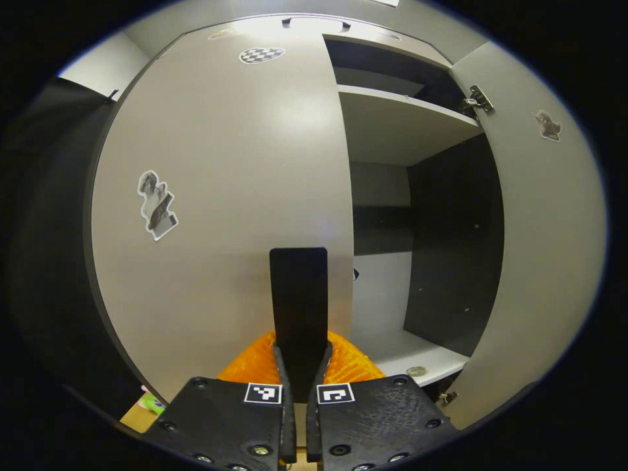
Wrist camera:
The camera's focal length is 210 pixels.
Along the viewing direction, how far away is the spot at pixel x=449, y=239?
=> Estimated at 34 cm.
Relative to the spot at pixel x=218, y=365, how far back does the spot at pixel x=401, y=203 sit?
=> 32 cm, approximately.
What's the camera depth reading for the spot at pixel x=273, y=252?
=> The camera is 11 cm from the spot at pixel x=273, y=252.
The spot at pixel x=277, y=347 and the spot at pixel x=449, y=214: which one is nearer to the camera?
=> Going with the spot at pixel x=277, y=347.
